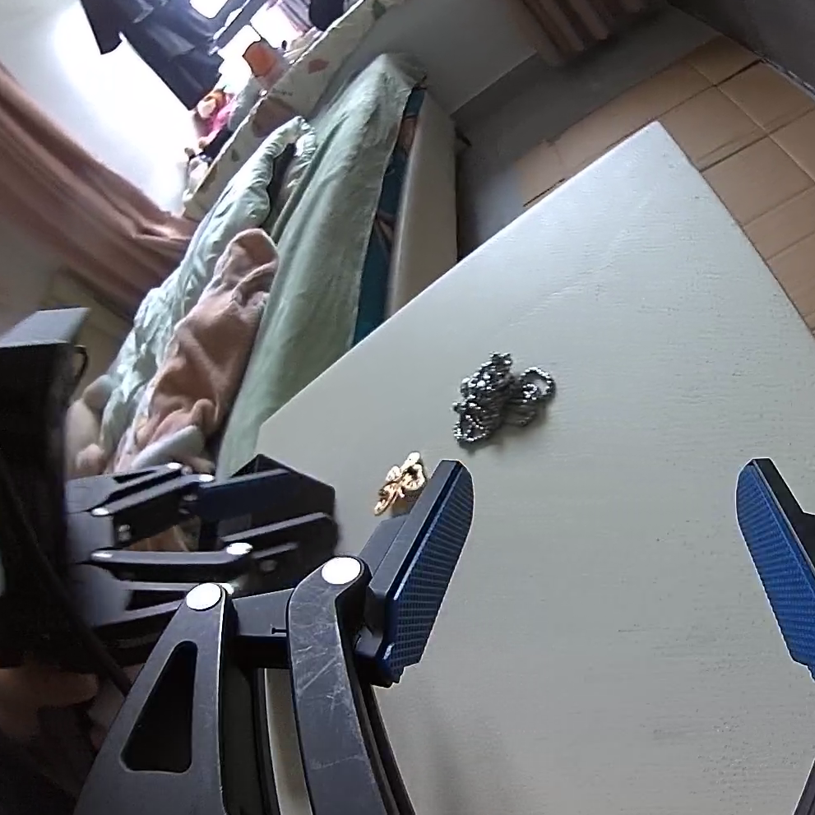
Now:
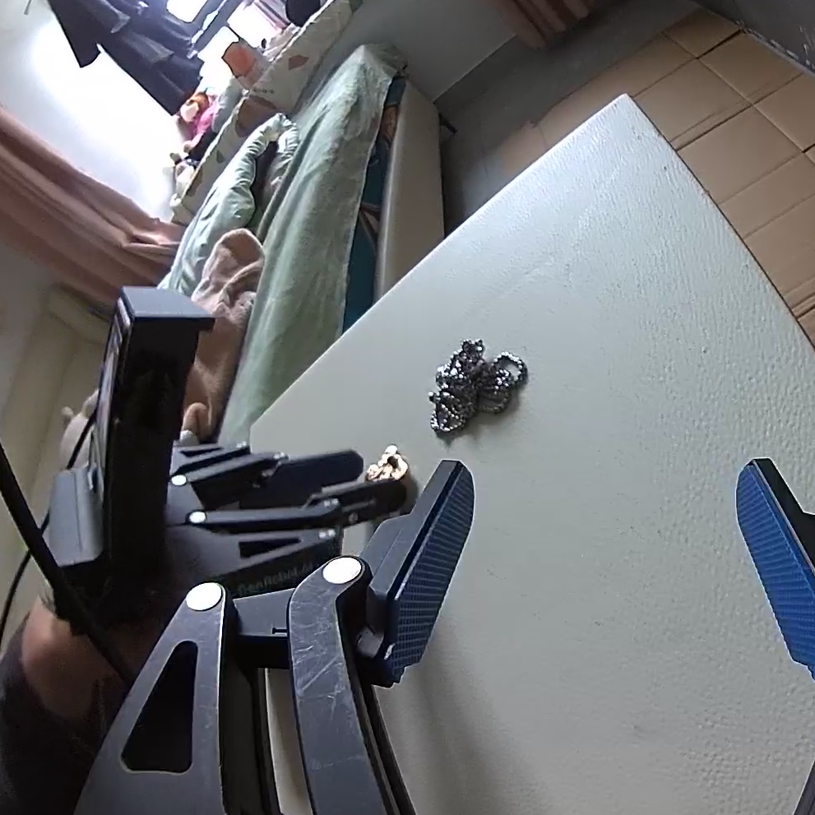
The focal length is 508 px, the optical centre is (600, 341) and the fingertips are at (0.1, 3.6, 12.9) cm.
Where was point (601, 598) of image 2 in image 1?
[620, 606]
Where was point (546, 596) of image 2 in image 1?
[564, 604]
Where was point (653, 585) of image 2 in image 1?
[673, 594]
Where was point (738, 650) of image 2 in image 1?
[756, 656]
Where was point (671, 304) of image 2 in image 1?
[702, 326]
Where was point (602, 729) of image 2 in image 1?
[615, 733]
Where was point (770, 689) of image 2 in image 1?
[789, 694]
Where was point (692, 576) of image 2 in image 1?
[712, 585]
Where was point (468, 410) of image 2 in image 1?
[494, 421]
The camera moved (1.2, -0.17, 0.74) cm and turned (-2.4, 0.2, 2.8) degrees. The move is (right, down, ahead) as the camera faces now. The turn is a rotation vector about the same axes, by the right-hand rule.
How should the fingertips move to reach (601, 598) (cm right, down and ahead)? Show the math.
Same point in image 1: (620, 606)
Lens distortion: too large to triangulate
Estimated depth: about 15.5 cm
Right of the camera: about 0.0 cm
Down from the camera: about 8.6 cm
Offset = (right, down, depth) - fingertips = (0.0, 8.6, 15.5) - (0.1, 3.6, 12.9) = (-0.1, 5.0, 2.6) cm
If I closed now, would that point be between the fingertips? no
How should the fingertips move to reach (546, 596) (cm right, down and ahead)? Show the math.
Same point in image 1: (564, 604)
Lens distortion: too large to triangulate
Estimated depth: about 16.7 cm
Right of the camera: about -2.0 cm
Down from the camera: about 9.3 cm
Offset = (right, down, depth) - fingertips = (-2.0, 9.3, 16.7) - (0.1, 3.6, 12.9) = (-2.1, 5.7, 3.8) cm
If I closed now, would that point be between the fingertips? no
